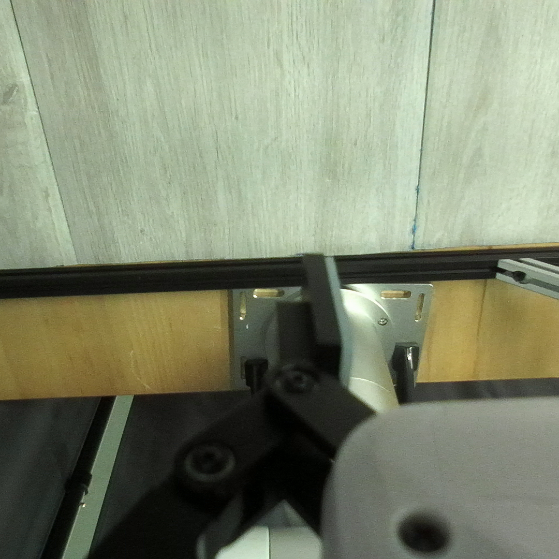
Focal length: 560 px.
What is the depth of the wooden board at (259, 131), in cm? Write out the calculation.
Physical size ≈ 30.4 cm
Edge pixels: (46, 131), (421, 131)
Size in the image = 421 − 46 = 375 px
Depth = focal length × physical size / size in the image = 560 × 30.4 / 375 = 45.4 cm
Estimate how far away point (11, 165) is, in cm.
47.0
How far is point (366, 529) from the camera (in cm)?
6.8
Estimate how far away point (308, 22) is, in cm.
41.3
